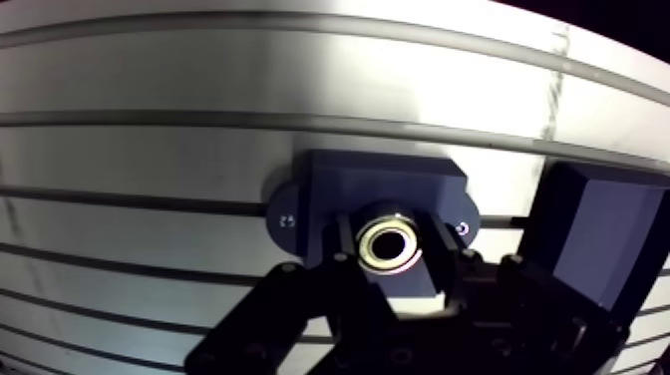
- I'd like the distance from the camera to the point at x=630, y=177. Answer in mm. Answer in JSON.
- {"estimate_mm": 182}
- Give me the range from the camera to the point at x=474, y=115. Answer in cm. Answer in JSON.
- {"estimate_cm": 18.5}
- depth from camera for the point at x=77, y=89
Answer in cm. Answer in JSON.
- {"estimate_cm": 17.3}
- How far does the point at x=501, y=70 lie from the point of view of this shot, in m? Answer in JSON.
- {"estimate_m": 0.175}
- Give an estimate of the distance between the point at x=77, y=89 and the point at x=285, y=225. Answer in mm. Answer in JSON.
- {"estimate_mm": 139}
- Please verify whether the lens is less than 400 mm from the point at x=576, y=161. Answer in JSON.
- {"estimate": true}
